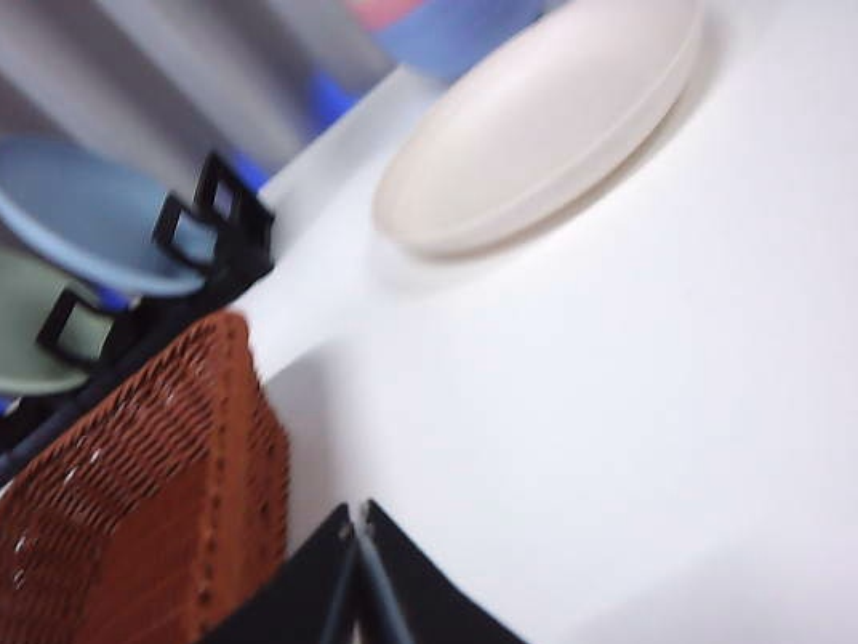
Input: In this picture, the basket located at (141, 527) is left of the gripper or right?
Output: Confirmed: left.
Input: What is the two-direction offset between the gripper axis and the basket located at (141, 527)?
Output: It's 12.5 centimeters to the left and 15.6 centimeters down.
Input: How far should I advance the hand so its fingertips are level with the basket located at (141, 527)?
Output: That'd be 25.4 centimeters.
